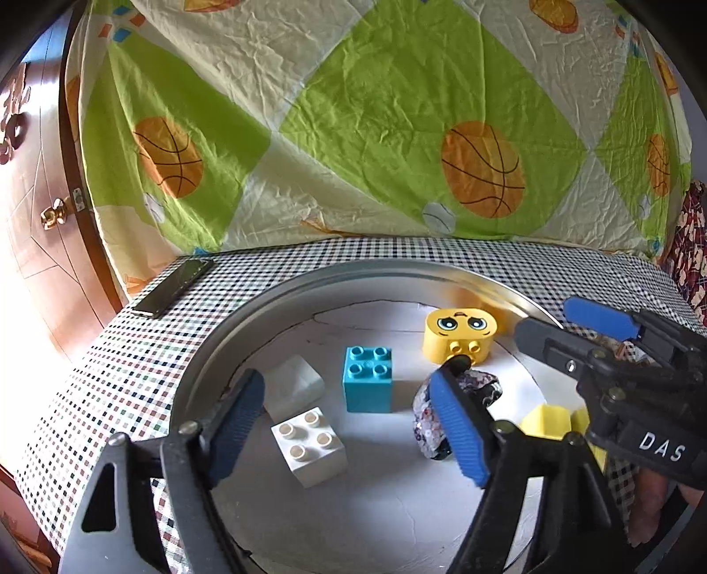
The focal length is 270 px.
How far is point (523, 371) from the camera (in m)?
0.193
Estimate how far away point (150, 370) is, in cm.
23.3
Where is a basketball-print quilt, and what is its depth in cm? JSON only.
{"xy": [354, 133], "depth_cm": 33.1}
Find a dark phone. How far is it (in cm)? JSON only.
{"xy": [175, 287], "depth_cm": 36.3}
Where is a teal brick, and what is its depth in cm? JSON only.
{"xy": [367, 380], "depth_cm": 16.6}
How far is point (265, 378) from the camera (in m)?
0.192
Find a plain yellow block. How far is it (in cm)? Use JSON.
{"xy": [548, 420], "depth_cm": 12.6}
